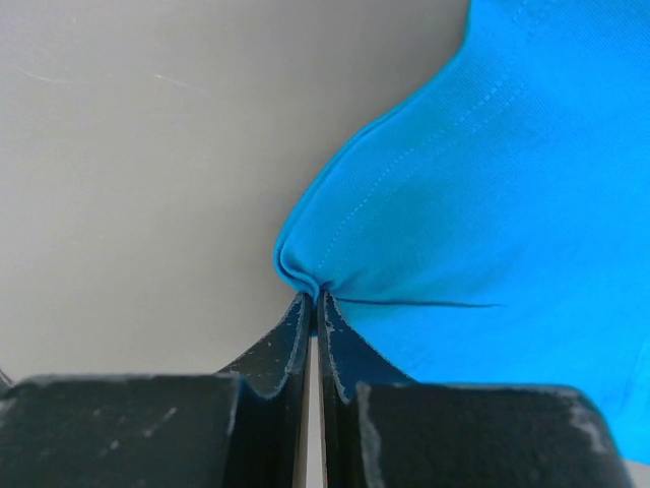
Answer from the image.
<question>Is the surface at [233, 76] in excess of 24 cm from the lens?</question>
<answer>no</answer>
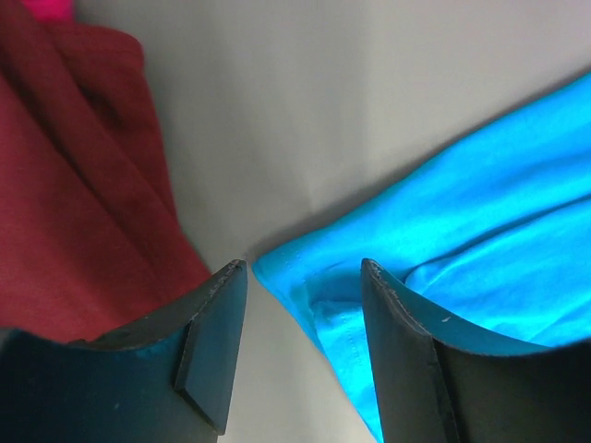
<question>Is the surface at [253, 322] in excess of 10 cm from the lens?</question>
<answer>yes</answer>
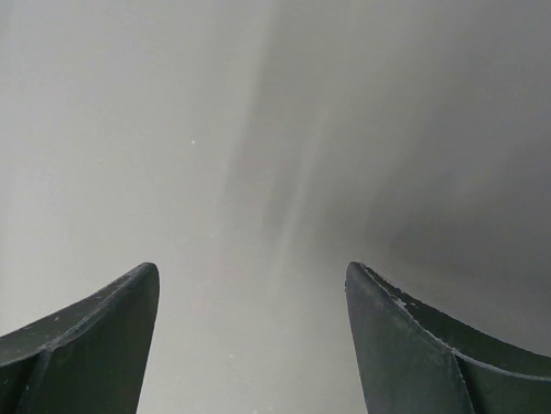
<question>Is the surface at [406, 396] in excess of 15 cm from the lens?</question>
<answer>no</answer>
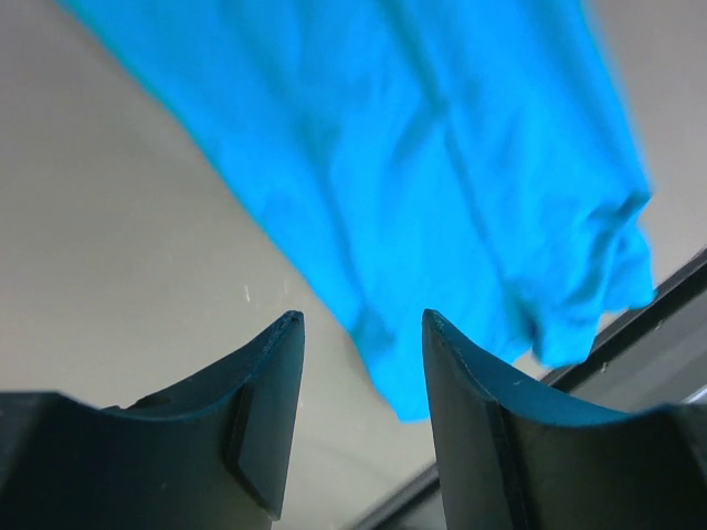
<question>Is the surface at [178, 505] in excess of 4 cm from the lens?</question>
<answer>yes</answer>
